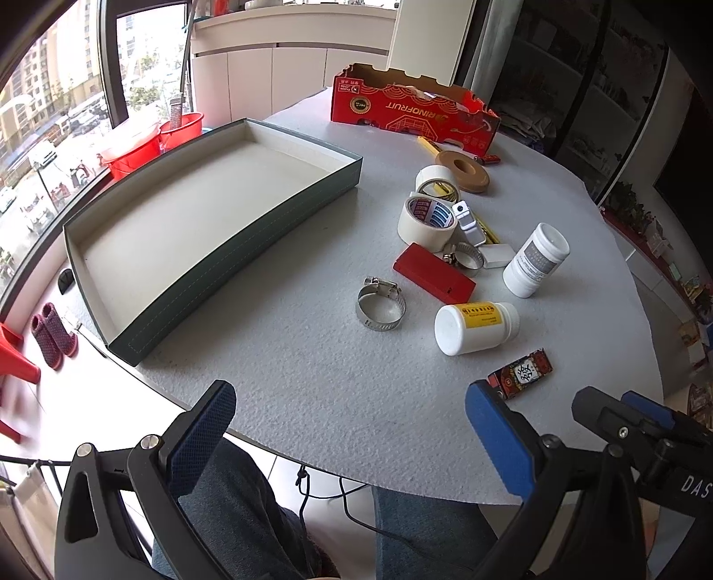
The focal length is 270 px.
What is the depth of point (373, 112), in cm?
37.8
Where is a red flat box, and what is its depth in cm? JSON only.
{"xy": [435, 278], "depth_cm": 21.4}
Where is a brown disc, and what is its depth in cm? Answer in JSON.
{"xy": [462, 164], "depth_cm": 33.7}
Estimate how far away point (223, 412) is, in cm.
9.6
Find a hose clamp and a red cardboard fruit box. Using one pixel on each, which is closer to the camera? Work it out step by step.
Hose clamp: at (381, 304), depth ≈ 20.6 cm
Red cardboard fruit box: at (414, 109), depth ≈ 36.3 cm
Compare the depths: 20.6 < 36.3
Closer: hose clamp
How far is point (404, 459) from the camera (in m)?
0.15
